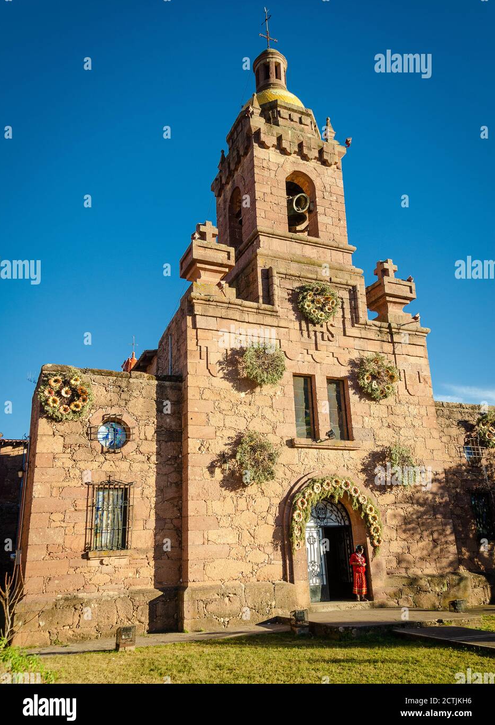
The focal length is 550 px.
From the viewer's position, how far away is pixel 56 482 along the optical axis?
13.1 m

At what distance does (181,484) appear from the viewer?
47.1ft

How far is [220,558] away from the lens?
13457 millimetres

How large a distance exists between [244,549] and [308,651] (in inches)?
168

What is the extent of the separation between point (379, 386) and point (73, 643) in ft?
34.9

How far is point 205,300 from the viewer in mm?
15222

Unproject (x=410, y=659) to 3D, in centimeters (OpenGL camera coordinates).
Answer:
(262, -478, -889)

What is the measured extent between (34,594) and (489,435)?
15.0 meters

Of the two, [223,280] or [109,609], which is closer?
[109,609]

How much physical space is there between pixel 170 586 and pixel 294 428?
17.2 ft

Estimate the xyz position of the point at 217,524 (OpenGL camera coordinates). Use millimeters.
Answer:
(-751, -4012, -13654)

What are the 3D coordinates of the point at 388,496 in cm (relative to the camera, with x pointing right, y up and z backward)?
(411, -392, -1612)

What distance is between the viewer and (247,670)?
8.41 m

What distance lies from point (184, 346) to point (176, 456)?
296 centimetres

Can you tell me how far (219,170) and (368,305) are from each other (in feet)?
24.3

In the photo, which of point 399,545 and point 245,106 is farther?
point 245,106

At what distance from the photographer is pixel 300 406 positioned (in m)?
16.0

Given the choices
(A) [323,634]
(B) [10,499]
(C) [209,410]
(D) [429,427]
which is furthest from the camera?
(B) [10,499]

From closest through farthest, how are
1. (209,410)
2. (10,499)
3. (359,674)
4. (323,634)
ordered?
(359,674) < (323,634) < (209,410) < (10,499)

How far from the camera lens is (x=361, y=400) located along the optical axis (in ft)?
54.7

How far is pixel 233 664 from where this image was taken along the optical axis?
879 cm

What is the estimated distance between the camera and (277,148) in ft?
60.9

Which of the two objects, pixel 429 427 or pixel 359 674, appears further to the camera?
pixel 429 427
